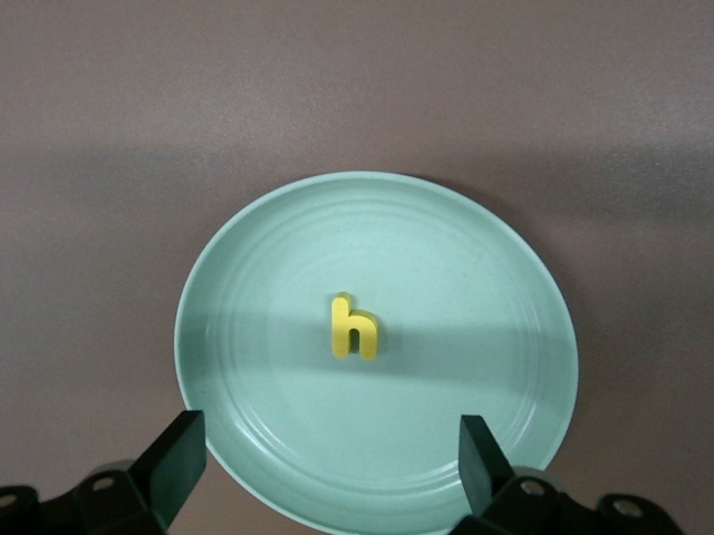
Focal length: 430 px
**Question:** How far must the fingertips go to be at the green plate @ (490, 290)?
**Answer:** about 104 millimetres

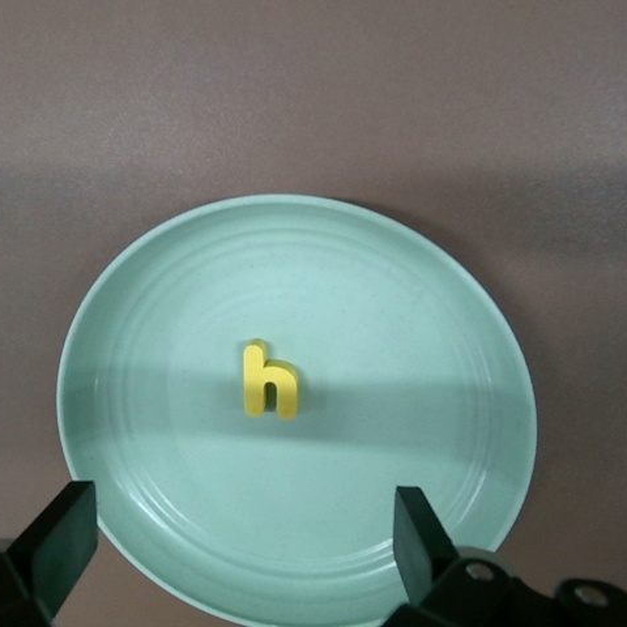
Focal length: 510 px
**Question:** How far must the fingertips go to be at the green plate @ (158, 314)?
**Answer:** about 98 millimetres

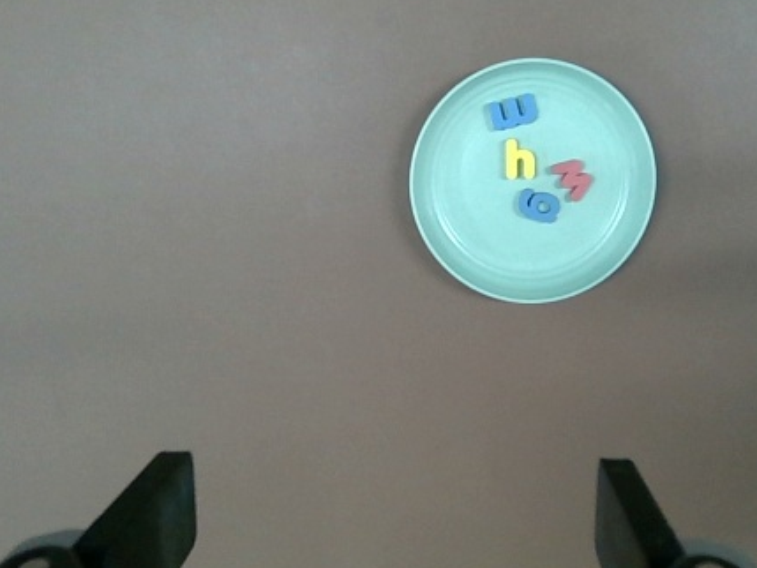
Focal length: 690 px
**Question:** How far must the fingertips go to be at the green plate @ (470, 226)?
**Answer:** about 427 millimetres

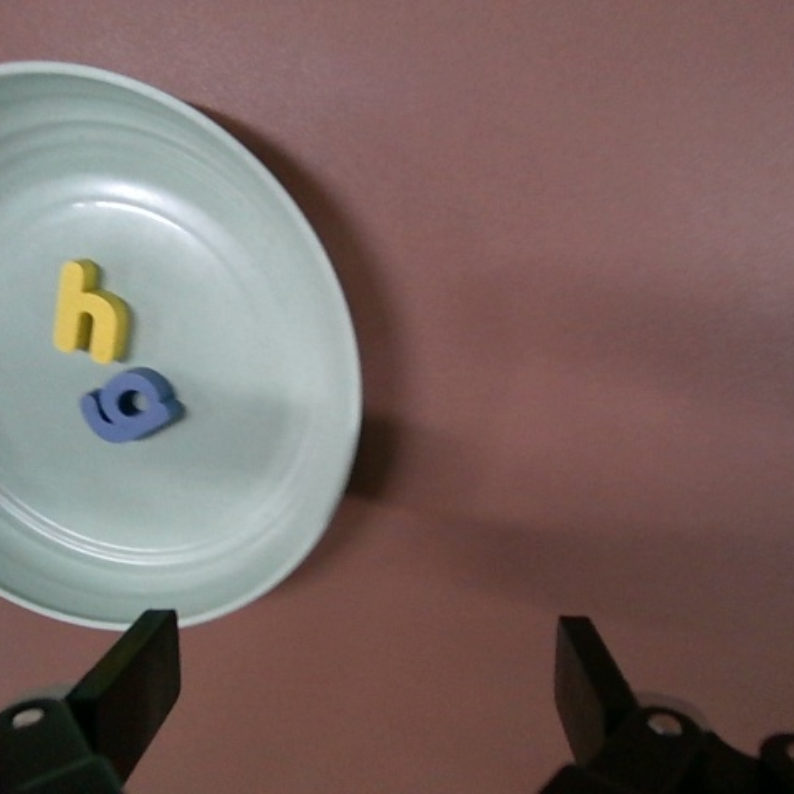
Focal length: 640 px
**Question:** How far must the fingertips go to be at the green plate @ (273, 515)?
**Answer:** about 90 millimetres

